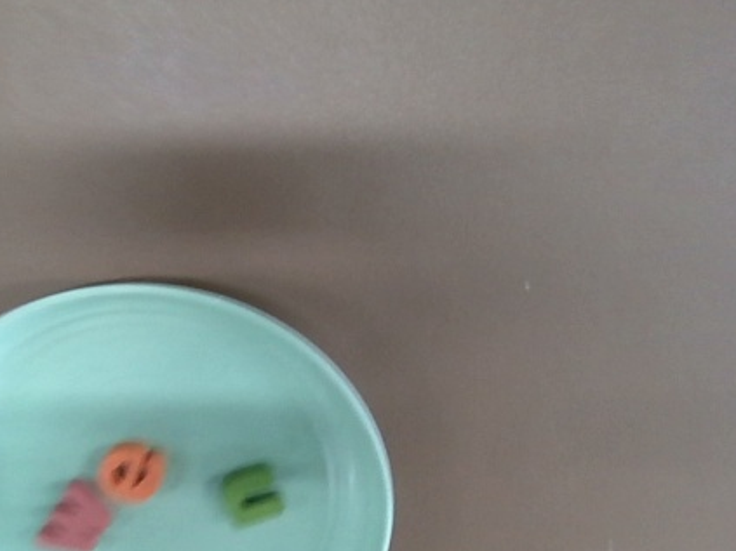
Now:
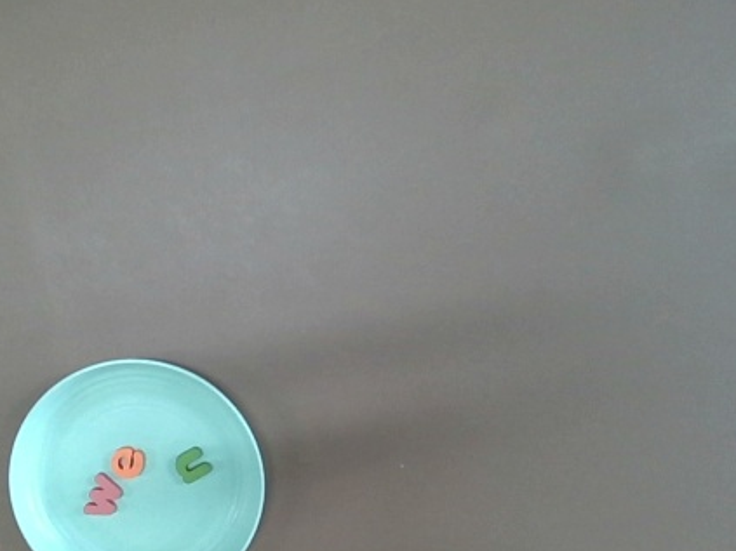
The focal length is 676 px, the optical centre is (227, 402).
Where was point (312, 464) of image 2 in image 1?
[466, 517]
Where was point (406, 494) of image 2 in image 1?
out of view
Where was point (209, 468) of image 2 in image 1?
[284, 503]
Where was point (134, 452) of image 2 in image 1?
[147, 458]
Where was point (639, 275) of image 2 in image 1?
out of view
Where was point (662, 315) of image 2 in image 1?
out of view
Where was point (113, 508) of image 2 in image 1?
[93, 543]
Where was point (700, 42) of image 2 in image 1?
out of view
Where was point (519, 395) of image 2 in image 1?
out of view
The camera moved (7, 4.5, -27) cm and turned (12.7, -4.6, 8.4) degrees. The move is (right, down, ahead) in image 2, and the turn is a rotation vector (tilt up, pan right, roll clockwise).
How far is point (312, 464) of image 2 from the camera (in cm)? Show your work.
In image 1: (466, 517)
Lens distortion: small
With the camera's turn undone = (466, 517) rotated by (-12.7, 4.6, -8.4) degrees = (573, 641)
Shift in x = 573 - 312 = 261 px
Pixels from centre = 573 - 227 = 346 px
Depth = (focal length × move right - pixels from centre × move ahead) / shift = (676 × 7 - 346 × (-27)) / 261 = (4732 - (-9342)) / 261 = 14074 / 261 = 53.9 cm
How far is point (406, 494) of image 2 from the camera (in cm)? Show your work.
In image 1: out of view, so can't triangulate
Depth by eye ≈ 53.9 cm
